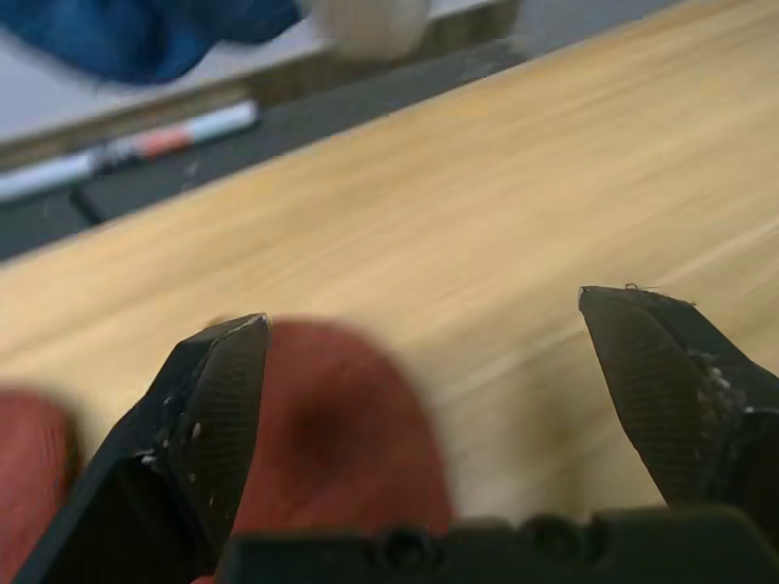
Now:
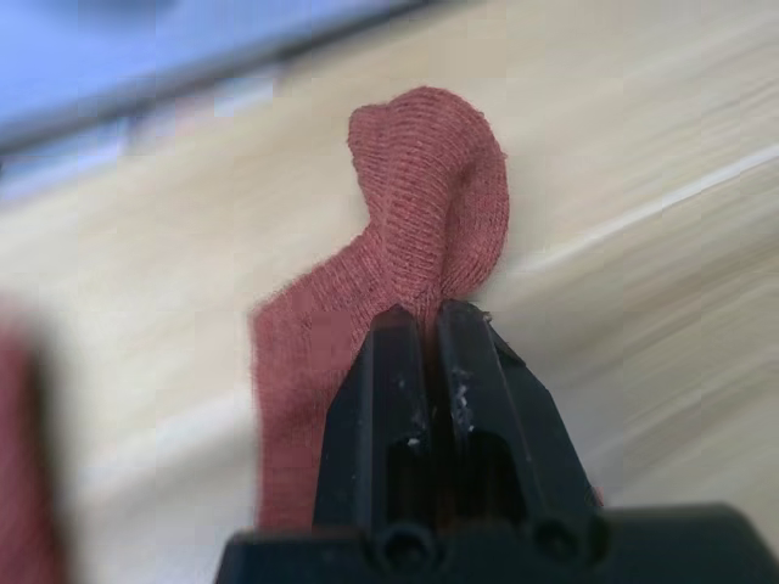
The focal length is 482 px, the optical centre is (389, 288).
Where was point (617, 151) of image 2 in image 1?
[617, 236]
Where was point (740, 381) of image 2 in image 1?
hidden
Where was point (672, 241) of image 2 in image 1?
hidden
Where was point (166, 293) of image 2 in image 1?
hidden
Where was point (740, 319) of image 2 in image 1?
hidden
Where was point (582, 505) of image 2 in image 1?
on the gripper
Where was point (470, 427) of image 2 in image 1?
on the gripper
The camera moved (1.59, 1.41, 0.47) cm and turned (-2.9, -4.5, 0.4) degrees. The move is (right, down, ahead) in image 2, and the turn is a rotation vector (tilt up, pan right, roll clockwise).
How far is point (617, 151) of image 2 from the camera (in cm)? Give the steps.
Match in image 1: (617, 236)
Lens distortion: small
Without the rotation = (617, 236) rotated by (2.9, 4.5, -0.4) degrees = (667, 207)
Disparity in y = 207 − 151 = 56 px
Pixels from centre = 207 − 288 = -81 px
Depth = (focal length × move down − pixels from centre × move ahead) / disparity = (482 × 1.41 − (-81) × 0.47) / 56 = (679.62 − (-38.07)) / 56 = 717.69 / 56 = 12.8 cm
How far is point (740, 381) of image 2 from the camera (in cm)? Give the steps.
Match in image 1: hidden, so can't triangulate
Depth by eye ≈ 10.6 cm
